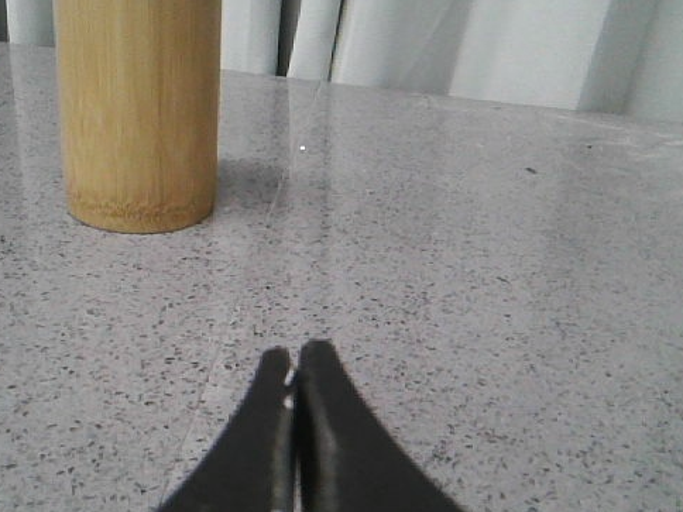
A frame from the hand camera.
What's the distance to the surface at (376, 363) from the camera position, in cm?
approximately 27.5 centimeters
Estimate the real-world distance between the surface at (306, 88) and the surface at (376, 363). Give it in cm.
approximately 40.8 centimeters
From this vantage point, how far off is the surface at (339, 98), in cm?
approximately 61.3 centimeters
